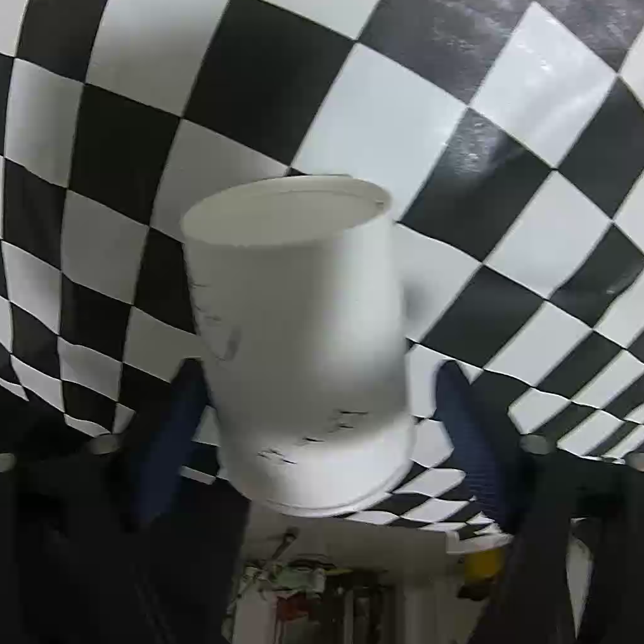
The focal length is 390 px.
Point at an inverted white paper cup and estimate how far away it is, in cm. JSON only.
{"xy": [301, 334], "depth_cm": 8.2}
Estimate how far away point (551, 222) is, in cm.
11.8
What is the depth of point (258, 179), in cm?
11.4
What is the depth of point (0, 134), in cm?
10.2
